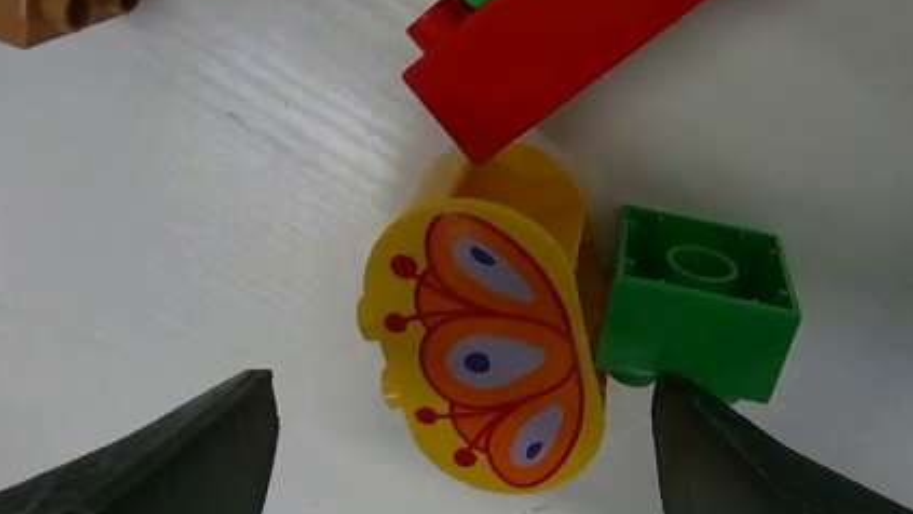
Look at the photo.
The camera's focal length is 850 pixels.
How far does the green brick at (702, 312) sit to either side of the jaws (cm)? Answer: right: 4
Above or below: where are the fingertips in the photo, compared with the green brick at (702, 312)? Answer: below
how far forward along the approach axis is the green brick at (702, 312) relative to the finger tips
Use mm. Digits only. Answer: 7
